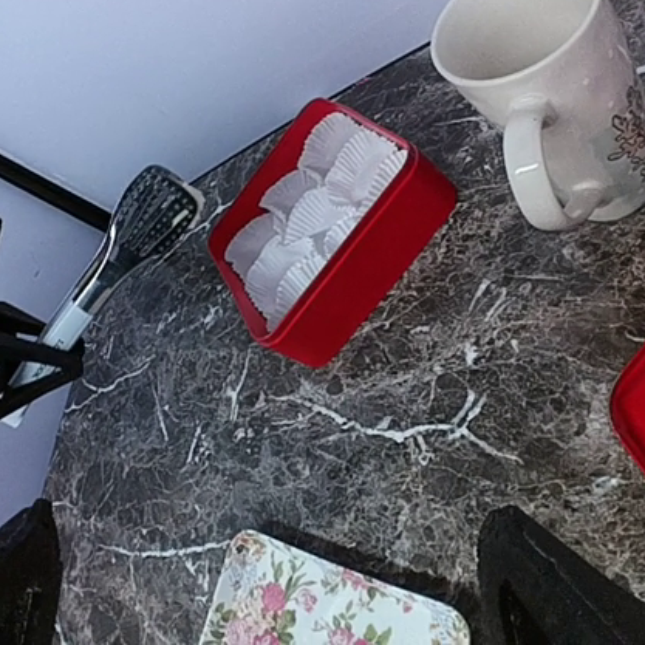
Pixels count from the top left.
### Looking at this photo's reflection in a mirror, which side of the picture is the cream mug on, right or left?
A. left
B. right
A

### To approach the cream mug from its side facing away from the gripper, should you come in from the right or left, in the camera's view?
A. right
B. left
A

